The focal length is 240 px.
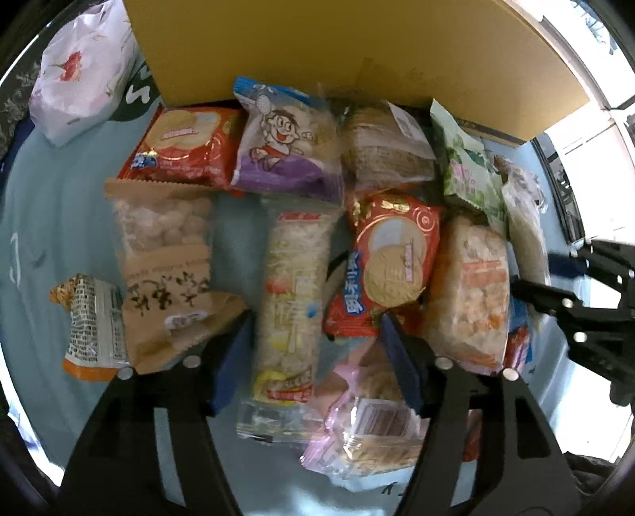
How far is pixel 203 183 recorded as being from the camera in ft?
0.367

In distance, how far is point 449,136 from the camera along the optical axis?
0.423 ft

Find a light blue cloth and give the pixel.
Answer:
(48, 222)

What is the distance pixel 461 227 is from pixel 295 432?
13.9 cm

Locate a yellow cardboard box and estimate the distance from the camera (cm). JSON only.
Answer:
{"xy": [341, 48], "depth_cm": 9.0}

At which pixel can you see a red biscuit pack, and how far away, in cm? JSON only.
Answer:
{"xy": [389, 262], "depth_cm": 11.4}

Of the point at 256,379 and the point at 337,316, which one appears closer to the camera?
the point at 256,379

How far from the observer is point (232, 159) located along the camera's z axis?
0.362 feet

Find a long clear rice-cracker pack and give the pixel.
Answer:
(294, 294)

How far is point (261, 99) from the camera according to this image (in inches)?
3.96

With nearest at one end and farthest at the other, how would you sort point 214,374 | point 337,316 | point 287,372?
point 214,374
point 287,372
point 337,316

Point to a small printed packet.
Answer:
(91,326)

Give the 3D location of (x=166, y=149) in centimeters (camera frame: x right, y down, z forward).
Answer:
(-7.9, -5.5, 10.2)

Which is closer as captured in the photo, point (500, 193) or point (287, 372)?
point (287, 372)

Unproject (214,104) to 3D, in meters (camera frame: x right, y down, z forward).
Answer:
(-0.063, -0.092, 0.120)

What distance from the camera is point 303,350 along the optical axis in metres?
0.098

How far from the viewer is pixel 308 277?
106 millimetres

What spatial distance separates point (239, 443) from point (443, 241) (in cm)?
16.4

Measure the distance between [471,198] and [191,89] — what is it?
0.566ft

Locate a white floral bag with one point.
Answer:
(83,72)

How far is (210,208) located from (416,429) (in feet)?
0.519

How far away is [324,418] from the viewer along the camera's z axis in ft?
0.334

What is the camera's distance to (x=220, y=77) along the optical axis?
0.100 metres
